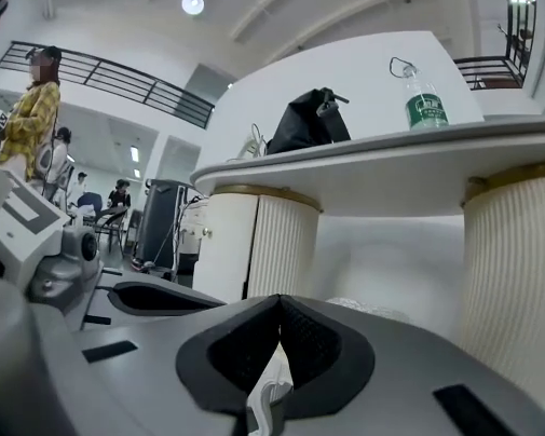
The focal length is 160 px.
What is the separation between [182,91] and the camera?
10.300ft

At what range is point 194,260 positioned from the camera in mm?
1851

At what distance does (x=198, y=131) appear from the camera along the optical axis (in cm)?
338.7

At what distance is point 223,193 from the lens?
450 mm

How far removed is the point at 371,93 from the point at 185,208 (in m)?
1.60

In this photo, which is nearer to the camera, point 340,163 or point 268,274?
point 340,163

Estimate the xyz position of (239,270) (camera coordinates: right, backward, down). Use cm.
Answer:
(-8.5, -39.7, 13.1)

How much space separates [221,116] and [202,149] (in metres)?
0.82

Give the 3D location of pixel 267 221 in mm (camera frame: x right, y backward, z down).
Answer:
(-14, -417, 10)

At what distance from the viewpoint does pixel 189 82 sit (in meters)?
3.42

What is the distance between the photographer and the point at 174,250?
1.52 meters

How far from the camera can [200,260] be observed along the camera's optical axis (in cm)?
46.7

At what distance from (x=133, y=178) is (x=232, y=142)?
262.4 centimetres

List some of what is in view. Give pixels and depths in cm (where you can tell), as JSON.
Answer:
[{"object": "stool", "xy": [262, 391]}, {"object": "black bag", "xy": [305, 121], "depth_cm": 38.3}, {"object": "green-labelled bottle", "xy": [422, 101]}]

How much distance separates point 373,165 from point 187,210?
1.38m

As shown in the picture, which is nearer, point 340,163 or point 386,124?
point 340,163

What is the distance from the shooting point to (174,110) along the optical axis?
3.10m

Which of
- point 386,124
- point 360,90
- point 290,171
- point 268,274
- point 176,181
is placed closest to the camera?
point 290,171
